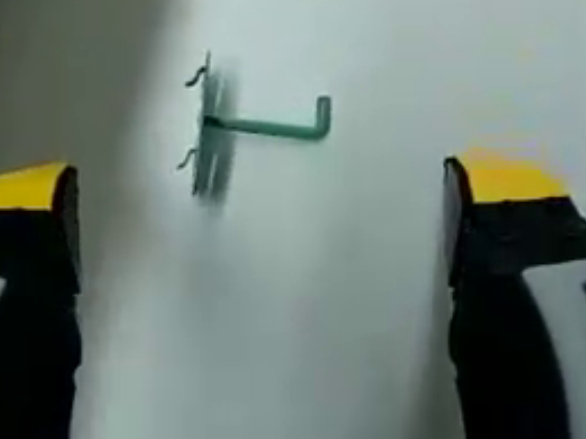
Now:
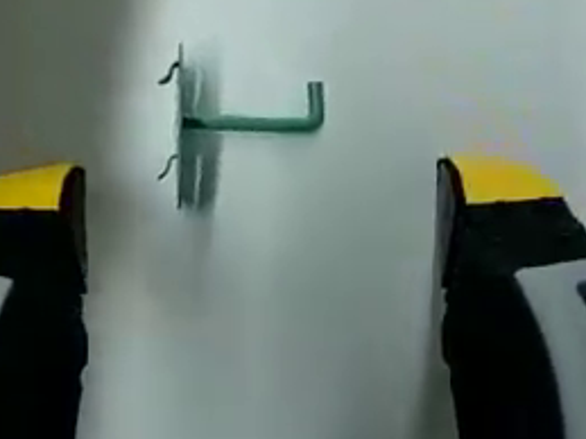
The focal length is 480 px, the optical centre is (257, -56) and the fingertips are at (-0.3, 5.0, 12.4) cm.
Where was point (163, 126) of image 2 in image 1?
[186, 123]
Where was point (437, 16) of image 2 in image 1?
[445, 44]
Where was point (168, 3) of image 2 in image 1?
[200, 19]
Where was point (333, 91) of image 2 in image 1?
[342, 105]
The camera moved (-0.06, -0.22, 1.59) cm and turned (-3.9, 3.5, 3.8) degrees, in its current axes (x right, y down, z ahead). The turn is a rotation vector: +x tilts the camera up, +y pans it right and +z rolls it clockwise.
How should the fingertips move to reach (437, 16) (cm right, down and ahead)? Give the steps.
Match in image 1: (445, 44)
Lens distortion: too large to triangulate
Depth ≈ 14.4 cm
Right of the camera ≈ 5.7 cm
Down from the camera ≈ 2.3 cm
From the fingertips = (right, down, depth) - fingertips = (5.7, 2.3, 14.4) - (-0.3, 5.0, 12.4) = (6.0, -2.7, 2.0) cm
Between the fingers? no
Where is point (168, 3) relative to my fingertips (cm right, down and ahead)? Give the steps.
Match in image 1: (200, 19)
Lens distortion: small
Corrected for the turn = (200, 19) rotated by (3.9, -3.5, -3.8) degrees = (175, -9)
Shift in y = -9 - 3 = -12 px
Pixels from centre = -9 - (-56) = 47 px
Depth = (focal length · move down - pixels from centre · move ahead) / shift = (480 · (-0.22) - 47 · 1.59) / (-12) = (-105.6 - 74.73) / (-12) = -180.33 / (-12) = 15.0 cm
Right of the camera = (x - centre x) · depth / focal length = (168 - 257) · 15.0 / 480 = -2.8 cm
Down from the camera = (y - centre y) · depth / focal length = (3 - (-56)) · 15.0 / 480 = 1.8 cm
From the fingertips = (right, down, depth) - fingertips = (-2.8, 1.8, 15.0) - (-0.3, 5.0, 12.4) = (-2.5, -3.2, 2.6) cm
Between the fingers? no
